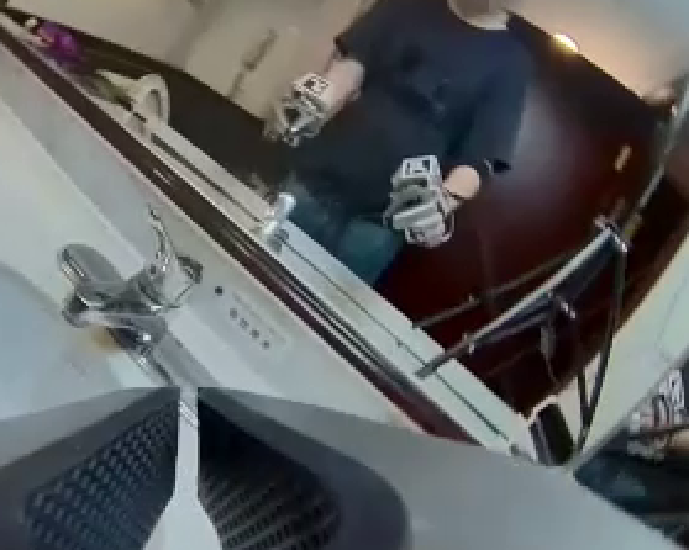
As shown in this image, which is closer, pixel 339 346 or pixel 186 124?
pixel 339 346

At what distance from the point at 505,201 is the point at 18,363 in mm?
1596

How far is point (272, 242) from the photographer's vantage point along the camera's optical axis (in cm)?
55.2

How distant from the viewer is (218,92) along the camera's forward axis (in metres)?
1.745

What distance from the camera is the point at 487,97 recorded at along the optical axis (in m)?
0.932

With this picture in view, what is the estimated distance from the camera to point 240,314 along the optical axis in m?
0.425

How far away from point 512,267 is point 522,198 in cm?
27.2

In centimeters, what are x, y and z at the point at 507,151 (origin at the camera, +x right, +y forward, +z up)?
(43.3, 96.8, 29.5)

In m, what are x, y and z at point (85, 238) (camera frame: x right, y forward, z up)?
(-0.319, 0.390, 0.037)

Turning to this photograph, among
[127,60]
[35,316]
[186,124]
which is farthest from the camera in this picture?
[186,124]

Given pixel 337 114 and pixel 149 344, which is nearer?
pixel 149 344

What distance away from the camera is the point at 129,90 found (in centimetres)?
130.8

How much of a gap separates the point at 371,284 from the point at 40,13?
1.561 m

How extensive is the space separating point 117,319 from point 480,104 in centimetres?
98.1

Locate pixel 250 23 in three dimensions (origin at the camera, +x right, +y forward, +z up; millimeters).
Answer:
(-398, 1616, 1289)

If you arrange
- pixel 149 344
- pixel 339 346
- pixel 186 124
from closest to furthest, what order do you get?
pixel 149 344
pixel 339 346
pixel 186 124

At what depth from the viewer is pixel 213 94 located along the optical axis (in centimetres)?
174.5

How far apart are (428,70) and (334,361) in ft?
2.697

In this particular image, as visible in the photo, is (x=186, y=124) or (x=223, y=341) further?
(x=186, y=124)

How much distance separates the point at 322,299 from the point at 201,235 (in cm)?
15.5

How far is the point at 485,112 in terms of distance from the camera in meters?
0.943

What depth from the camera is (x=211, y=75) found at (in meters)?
1.717

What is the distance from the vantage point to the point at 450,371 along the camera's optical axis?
2.825 ft
